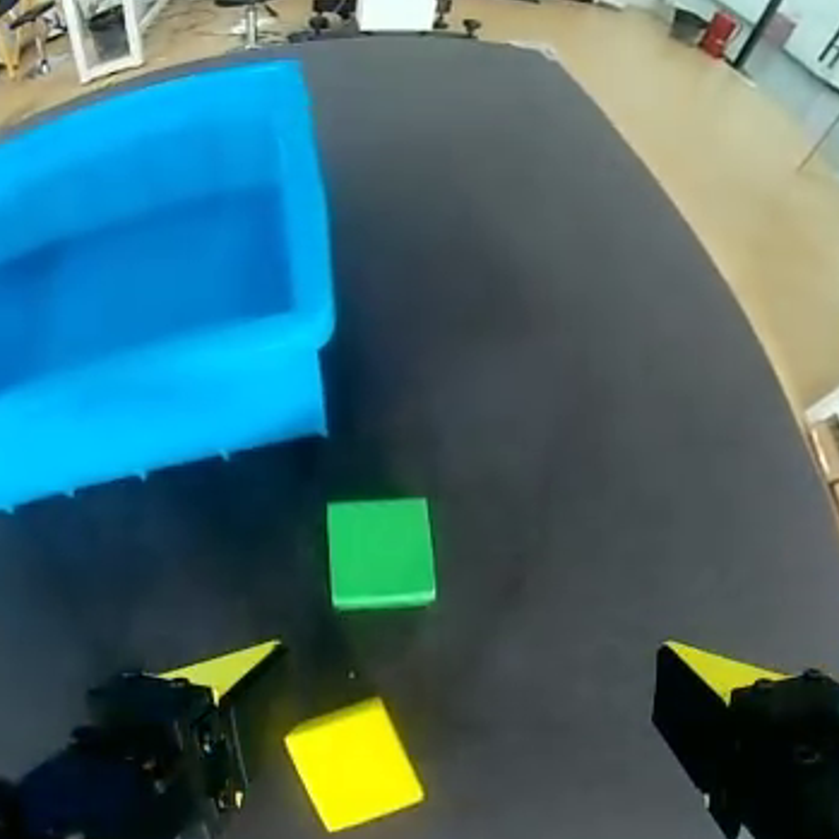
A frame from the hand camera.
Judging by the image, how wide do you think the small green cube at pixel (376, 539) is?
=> 1.1 inches
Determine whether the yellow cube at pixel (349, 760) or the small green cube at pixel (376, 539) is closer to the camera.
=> The yellow cube
